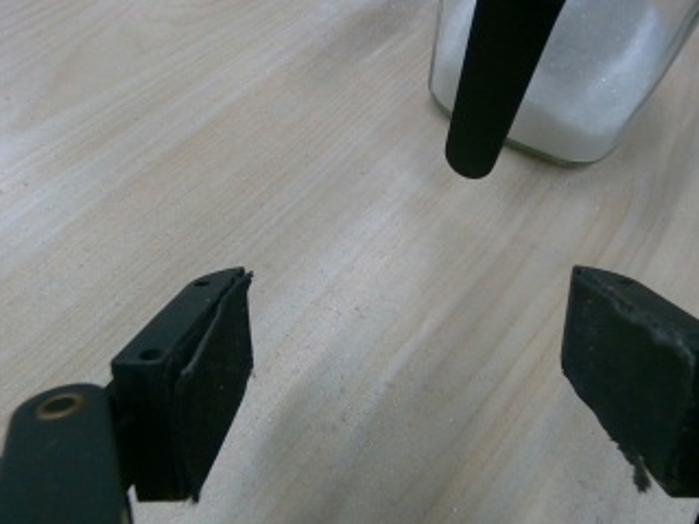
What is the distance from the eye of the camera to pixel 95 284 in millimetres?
147

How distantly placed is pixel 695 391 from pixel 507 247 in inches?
3.57

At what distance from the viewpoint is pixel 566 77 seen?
150 mm

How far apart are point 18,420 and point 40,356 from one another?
3.38 inches

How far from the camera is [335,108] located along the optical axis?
18.3 centimetres

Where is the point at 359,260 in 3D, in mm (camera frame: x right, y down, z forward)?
(3, 0, 149)

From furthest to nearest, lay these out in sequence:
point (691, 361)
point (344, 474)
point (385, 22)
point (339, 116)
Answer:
point (385, 22)
point (339, 116)
point (344, 474)
point (691, 361)

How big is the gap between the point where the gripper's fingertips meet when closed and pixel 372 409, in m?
0.036

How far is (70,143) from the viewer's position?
17.6cm

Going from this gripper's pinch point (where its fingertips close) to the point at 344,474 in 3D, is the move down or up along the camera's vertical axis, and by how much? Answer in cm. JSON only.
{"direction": "down", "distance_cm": 4.6}

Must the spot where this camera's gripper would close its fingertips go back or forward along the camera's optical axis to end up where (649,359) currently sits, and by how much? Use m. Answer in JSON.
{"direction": "back", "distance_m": 0.042}

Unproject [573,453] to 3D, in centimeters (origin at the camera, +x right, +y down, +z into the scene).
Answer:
(5.8, 5.0, 12.0)

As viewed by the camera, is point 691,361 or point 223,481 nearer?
point 691,361

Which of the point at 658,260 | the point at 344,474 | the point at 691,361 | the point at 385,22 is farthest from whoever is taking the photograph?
the point at 385,22

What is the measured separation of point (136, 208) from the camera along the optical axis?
0.161m

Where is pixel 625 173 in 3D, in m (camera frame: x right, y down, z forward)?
(0.099, -0.032, 0.165)

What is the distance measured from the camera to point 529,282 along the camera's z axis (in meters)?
0.144

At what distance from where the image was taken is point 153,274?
0.487 feet

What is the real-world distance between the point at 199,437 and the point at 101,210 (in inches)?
4.54

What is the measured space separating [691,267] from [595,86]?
0.217ft

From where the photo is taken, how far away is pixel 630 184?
0.162 meters

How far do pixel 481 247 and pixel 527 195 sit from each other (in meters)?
0.028

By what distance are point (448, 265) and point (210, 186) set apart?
0.279ft

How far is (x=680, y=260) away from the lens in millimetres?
147

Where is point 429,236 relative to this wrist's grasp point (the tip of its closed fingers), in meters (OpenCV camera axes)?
(0.011, -0.016, 0.040)

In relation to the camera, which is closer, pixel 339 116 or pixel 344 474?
pixel 344 474

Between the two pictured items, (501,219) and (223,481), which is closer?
(223,481)
